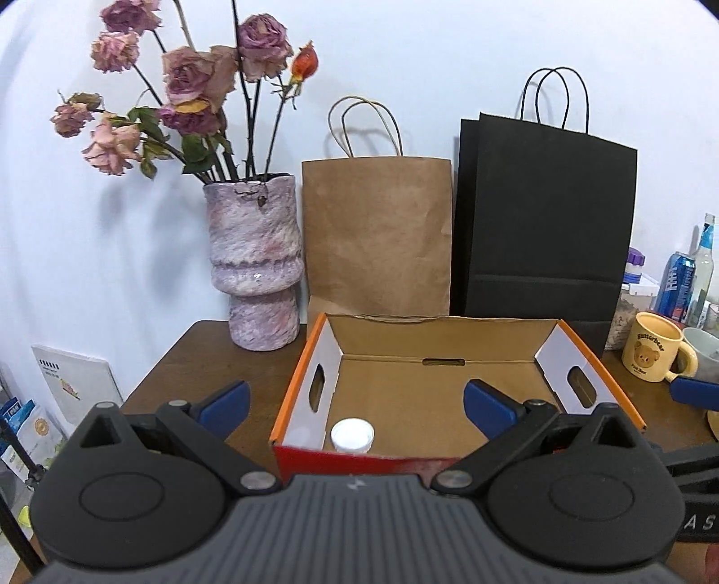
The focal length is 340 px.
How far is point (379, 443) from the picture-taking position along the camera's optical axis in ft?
1.040

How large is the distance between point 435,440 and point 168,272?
0.534 meters

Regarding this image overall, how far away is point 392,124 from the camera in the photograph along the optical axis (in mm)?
437

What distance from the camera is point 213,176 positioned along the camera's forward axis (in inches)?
15.00

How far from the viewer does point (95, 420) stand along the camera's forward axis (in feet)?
0.225

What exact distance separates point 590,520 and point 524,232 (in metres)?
0.398

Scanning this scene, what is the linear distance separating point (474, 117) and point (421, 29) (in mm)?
160

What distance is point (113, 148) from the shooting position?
26.1 cm

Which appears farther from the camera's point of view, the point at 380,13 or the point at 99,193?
the point at 99,193

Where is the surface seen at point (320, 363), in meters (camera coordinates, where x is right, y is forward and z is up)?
(-0.042, 0.367, -0.071)

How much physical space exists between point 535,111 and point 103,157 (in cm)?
58.4

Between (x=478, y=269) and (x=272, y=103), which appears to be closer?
(x=478, y=269)

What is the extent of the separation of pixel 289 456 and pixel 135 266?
0.542 m

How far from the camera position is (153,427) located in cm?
7.9

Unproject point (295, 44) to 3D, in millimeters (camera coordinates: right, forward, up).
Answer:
(-93, 390, 384)

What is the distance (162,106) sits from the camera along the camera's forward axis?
25.2 centimetres

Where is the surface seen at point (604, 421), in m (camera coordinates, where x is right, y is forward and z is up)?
(0.072, 0.074, -0.035)

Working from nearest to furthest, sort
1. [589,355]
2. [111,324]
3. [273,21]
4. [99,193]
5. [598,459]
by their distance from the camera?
1. [598,459]
2. [273,21]
3. [589,355]
4. [99,193]
5. [111,324]

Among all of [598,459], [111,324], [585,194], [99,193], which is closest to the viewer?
[598,459]

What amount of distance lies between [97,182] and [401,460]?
70.5cm

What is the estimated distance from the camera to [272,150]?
462 mm

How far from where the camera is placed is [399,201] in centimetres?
42.3
